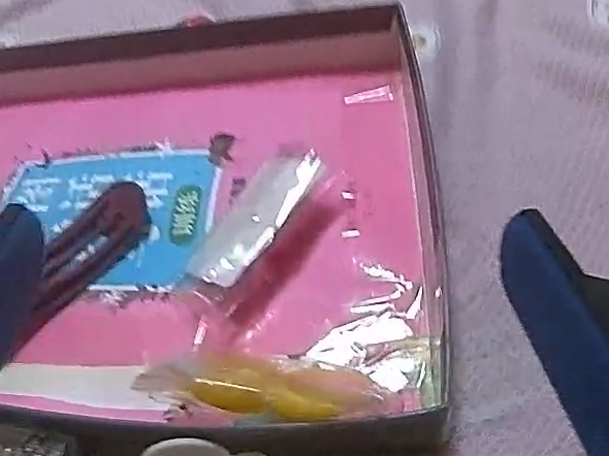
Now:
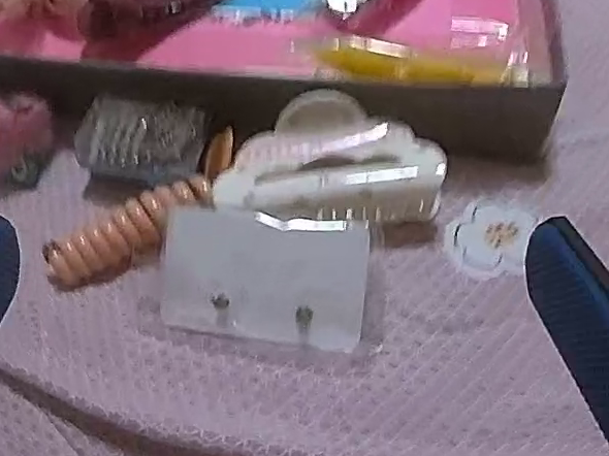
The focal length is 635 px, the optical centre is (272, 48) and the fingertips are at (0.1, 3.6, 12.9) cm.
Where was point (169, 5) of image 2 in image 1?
[41, 291]
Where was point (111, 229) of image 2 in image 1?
out of view
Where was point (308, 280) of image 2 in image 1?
out of view
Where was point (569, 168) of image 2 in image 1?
[475, 455]
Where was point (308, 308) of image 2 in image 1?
out of view
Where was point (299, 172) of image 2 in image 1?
out of view
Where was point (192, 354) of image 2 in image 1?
out of view
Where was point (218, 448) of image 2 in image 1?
out of view
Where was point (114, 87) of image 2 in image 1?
out of view
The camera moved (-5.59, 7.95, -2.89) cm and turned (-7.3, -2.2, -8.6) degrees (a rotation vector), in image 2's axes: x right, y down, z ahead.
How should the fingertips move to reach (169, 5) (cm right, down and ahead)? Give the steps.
In image 1: (41, 291)
Lens distortion: too large to triangulate
Depth: about 29.5 cm
Right of the camera = (x - centre x) * depth / focal length = (169 - 272) * 29.5 / 635 = -4.8 cm
Down from the camera = (y - centre y) * depth / focal length = (5 - 48) * 29.5 / 635 = -2.0 cm
Offset = (right, down, depth) - fingertips = (-4.8, -2.0, 29.5) - (0.1, 3.6, 12.9) = (-4.9, -5.6, 16.6) cm
If I closed now, would that point be between the fingertips? no
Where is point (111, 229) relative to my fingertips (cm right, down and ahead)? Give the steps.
In image 1: out of view, so can't triangulate
Depth: about 20.4 cm
Right of the camera: about -5.4 cm
Down from the camera: about 6.1 cm
Offset = (right, down, depth) - fingertips = (-5.4, 6.1, 20.4) - (0.1, 3.6, 12.9) = (-5.5, 2.5, 7.5) cm
If I closed now, would that point be between the fingertips? no
